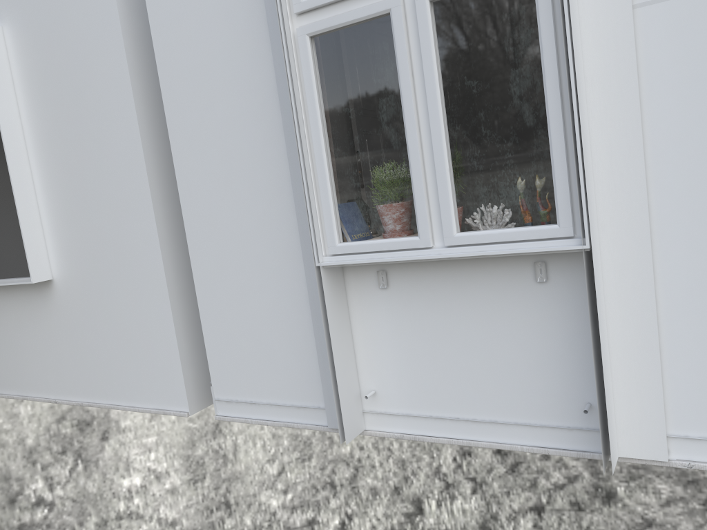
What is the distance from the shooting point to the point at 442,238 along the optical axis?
232 centimetres

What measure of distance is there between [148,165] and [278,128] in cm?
89

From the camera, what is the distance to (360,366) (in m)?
2.75

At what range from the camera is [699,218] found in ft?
6.50

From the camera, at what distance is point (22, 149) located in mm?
3670

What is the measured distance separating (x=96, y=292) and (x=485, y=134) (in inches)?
99.3

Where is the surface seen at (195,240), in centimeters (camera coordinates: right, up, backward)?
(-81, 11, -313)

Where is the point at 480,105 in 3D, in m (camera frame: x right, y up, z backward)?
(0.45, 0.55, -2.16)

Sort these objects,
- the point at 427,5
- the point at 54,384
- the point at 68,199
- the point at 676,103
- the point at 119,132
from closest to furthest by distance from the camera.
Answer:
the point at 676,103, the point at 427,5, the point at 119,132, the point at 68,199, the point at 54,384

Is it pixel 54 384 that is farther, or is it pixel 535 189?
pixel 54 384

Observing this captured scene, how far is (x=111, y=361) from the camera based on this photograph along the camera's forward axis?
12.0 feet

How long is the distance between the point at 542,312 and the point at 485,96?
0.82 metres

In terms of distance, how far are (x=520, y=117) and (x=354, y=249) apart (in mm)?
823

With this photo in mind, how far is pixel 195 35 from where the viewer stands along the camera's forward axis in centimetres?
289

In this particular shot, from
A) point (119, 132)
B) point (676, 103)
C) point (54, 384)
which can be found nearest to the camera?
point (676, 103)

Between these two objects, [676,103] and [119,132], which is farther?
[119,132]

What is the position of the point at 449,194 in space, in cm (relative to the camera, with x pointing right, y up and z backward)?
(35, 25, -225)

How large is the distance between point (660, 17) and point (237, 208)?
6.25ft

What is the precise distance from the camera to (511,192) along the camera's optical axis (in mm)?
2157

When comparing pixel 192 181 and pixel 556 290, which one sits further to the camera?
pixel 192 181

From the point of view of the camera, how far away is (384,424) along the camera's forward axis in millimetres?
2740

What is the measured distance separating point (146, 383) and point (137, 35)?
191 centimetres

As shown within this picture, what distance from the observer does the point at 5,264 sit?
17.6ft
